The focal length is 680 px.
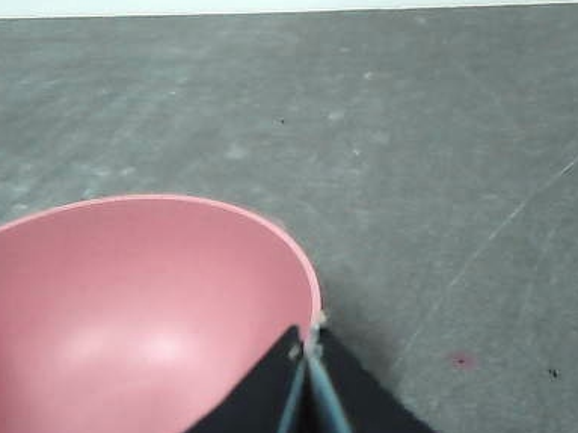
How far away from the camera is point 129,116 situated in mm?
556

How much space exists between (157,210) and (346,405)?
0.594ft

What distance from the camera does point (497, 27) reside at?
0.66 m

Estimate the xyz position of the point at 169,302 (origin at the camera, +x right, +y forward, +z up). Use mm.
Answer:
(-47, 271, -34)

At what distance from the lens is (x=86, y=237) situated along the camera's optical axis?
10.51 inches

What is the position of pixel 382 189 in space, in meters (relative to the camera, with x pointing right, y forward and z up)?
(0.058, 0.422, 0.017)

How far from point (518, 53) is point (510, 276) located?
0.33 m

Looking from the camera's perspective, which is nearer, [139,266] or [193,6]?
[139,266]

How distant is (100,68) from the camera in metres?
0.66

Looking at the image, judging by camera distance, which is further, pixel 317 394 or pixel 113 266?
pixel 113 266

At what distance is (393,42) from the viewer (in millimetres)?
650

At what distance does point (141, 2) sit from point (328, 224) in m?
0.52

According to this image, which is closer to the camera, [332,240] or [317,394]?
[317,394]

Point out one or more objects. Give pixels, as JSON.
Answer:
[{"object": "red bowl", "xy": [86, 350]}]

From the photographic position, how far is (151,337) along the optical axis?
0.27 meters

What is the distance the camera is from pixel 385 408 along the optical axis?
96 mm

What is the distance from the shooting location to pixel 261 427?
90 millimetres

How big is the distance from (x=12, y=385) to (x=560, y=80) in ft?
1.50
